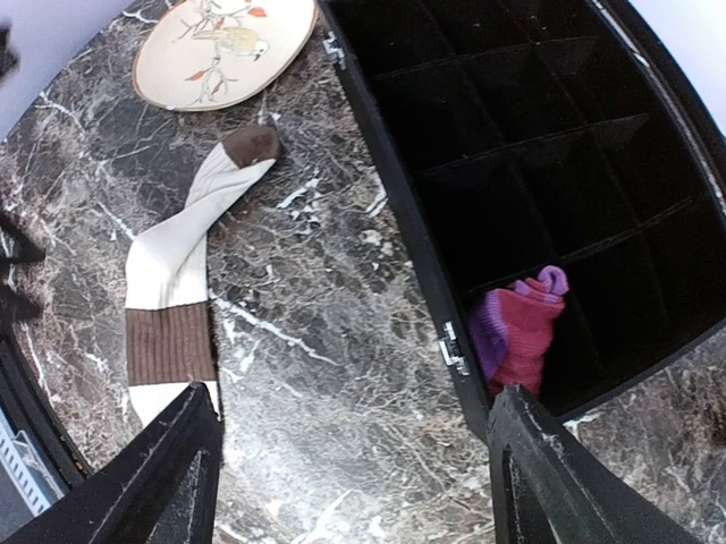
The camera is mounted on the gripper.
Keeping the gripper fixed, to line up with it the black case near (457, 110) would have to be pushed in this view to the left.
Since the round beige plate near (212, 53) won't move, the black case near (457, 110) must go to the left in the image to meet it.
